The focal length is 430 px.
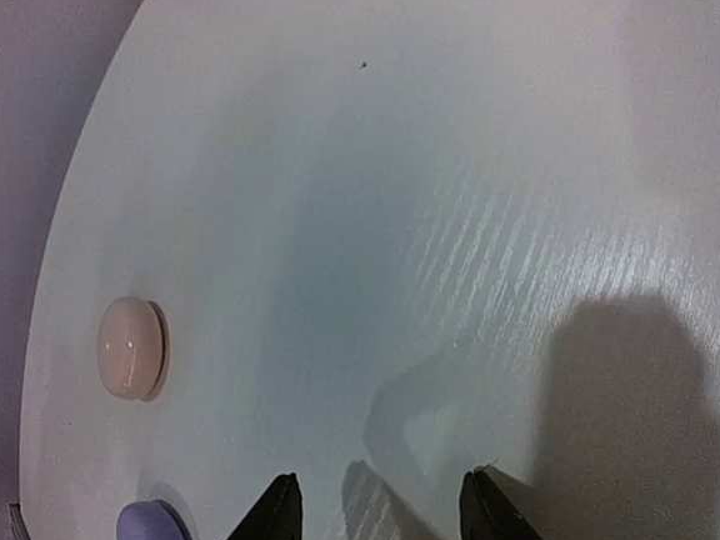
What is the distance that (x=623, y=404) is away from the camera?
3.12 inches

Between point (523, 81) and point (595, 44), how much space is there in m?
0.025

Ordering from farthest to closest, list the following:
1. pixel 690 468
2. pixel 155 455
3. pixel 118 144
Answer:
pixel 118 144 → pixel 155 455 → pixel 690 468

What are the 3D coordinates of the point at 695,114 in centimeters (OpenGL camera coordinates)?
(8.3, 3.9, -7.8)

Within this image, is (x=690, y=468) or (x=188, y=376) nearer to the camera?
(x=690, y=468)

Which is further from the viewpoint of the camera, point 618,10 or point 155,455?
point 155,455

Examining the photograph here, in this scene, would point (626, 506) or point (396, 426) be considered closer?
point (626, 506)

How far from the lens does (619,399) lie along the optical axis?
8.0 cm

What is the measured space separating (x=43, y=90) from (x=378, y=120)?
44.6cm

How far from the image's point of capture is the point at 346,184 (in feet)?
0.444

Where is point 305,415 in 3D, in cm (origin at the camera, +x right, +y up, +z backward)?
(-1.7, -4.6, -12.8)

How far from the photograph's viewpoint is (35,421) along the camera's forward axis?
0.314 meters

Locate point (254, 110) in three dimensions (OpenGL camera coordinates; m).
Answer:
(-0.046, 0.069, -0.174)

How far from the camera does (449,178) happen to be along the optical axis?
0.115m

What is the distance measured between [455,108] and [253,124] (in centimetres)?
9.3

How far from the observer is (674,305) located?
0.251ft

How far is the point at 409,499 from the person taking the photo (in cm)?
10.4

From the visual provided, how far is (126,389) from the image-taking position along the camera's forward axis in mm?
170

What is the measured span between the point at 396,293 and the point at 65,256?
0.316 meters

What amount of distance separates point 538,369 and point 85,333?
275 mm

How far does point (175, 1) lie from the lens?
0.281 meters

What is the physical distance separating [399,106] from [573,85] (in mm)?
55

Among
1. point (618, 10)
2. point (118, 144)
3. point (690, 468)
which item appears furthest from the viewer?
point (118, 144)
